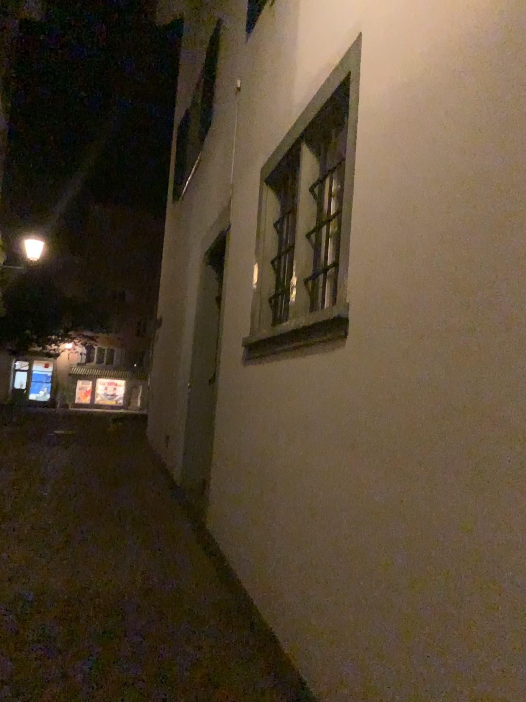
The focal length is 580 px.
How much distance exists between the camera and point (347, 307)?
2.65 m

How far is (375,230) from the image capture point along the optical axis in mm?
2461

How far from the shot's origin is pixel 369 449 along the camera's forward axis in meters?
2.30

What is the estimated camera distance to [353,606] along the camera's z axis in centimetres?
228

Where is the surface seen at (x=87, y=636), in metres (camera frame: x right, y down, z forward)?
(-1.02, 1.72, 3.43)

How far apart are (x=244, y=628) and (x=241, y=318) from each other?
7.58 feet

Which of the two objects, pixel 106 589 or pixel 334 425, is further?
pixel 106 589

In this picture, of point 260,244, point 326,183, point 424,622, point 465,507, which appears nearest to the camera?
point 465,507

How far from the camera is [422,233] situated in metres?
2.07

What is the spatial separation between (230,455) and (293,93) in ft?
8.79

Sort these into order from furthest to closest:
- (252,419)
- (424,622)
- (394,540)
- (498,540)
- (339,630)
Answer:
(252,419)
(339,630)
(394,540)
(424,622)
(498,540)

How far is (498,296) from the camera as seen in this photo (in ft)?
5.36

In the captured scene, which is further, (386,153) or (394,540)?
(386,153)

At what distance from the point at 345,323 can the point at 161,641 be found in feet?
7.22

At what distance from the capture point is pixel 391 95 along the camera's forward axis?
242cm

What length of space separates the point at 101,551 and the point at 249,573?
169cm

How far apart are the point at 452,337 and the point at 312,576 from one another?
1.46m

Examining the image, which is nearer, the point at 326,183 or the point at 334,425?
the point at 334,425

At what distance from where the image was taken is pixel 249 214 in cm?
484

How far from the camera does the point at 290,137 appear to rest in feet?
12.2

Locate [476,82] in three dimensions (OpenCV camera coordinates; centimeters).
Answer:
(67, -81, 182)

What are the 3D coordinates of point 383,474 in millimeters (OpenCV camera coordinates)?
(451, 485, 2164)

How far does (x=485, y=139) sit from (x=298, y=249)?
2027 mm
